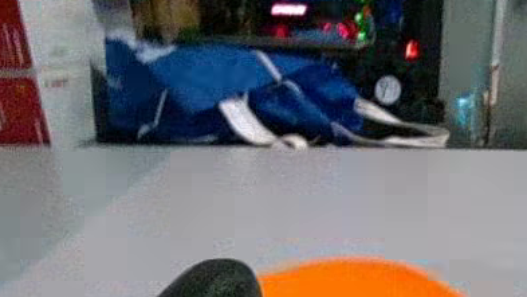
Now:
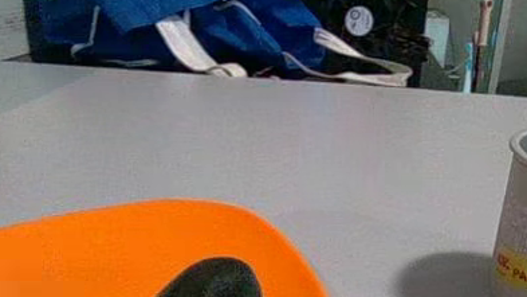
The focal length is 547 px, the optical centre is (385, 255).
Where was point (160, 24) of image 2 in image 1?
[223, 105]
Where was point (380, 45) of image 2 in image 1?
[406, 110]
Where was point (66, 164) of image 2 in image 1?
[207, 235]
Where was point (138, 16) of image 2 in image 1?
[204, 100]
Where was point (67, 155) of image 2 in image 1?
[202, 227]
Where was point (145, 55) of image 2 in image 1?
[208, 133]
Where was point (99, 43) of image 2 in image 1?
[165, 125]
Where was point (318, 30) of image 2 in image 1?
[358, 100]
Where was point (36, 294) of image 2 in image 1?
out of view
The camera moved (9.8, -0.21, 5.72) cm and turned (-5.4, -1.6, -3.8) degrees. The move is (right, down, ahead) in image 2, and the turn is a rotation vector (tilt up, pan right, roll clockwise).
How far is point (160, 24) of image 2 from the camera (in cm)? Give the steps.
Same point in image 1: (223, 105)
Lens distortion: small
Corrected for the turn = (223, 105) rotated by (5.4, 1.6, 3.8) degrees = (247, 39)
Disparity in x = 247 − 160 = 87 px
Pixels from centre = 247 − 385 = -138 px
Depth = (focal length × move right − pixels from centre × move ahead) ÷ disparity = (547 × 9.8 − (-138) × 5.72) ÷ 87 = (5360.6 − (-789.36)) ÷ 87 = 6149.96 ÷ 87 = 70.7 cm
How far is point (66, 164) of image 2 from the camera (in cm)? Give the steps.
Same point in image 1: (207, 235)
Lens distortion: small
Corrected for the turn = (207, 235) rotated by (5.4, 1.6, 3.8) degrees = (226, 172)
Disparity in x = 226 − 66 = 160 px
Pixels from centre = 226 − 385 = -159 px
Depth = (focal length × move right − pixels from centre × move ahead) ÷ disparity = (547 × 9.8 − (-159) × 5.72) ÷ 160 = (5360.6 − (-909.48)) ÷ 160 = 6270.08 ÷ 160 = 39.2 cm
